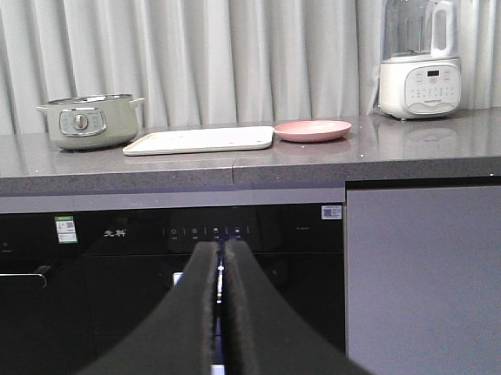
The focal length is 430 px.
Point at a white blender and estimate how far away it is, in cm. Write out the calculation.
Location: (422, 53)
Edge pixels: (382, 52), (458, 52)
Apparent size = 458 - 382 = 76 px
Actual size ~ 21.5 cm
Distance = focal length * actual size / apparent size = 430 * 21.5 / 76 = 121.6 cm
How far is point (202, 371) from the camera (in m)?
0.061
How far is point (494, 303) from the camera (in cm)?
90.5
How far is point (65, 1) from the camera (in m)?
1.497
